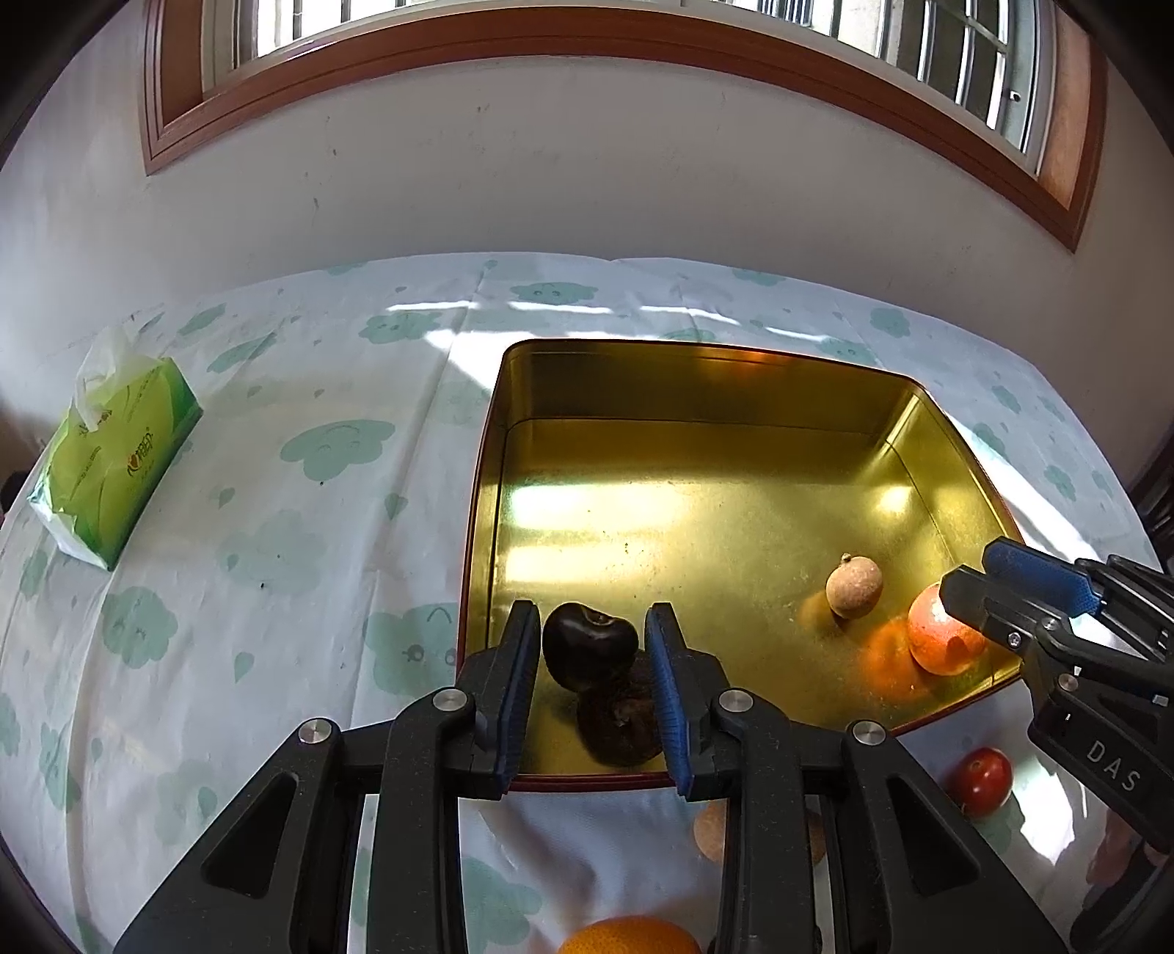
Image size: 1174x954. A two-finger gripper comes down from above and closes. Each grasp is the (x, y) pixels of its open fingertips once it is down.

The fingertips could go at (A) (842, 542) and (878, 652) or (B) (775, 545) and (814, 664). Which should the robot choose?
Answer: A

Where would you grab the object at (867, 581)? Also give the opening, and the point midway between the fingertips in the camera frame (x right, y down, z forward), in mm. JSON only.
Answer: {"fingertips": [[812, 559], [878, 636]], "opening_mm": 46, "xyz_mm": [109, 43, 167]}

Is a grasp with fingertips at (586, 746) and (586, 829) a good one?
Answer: Yes

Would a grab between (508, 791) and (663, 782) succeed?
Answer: Yes

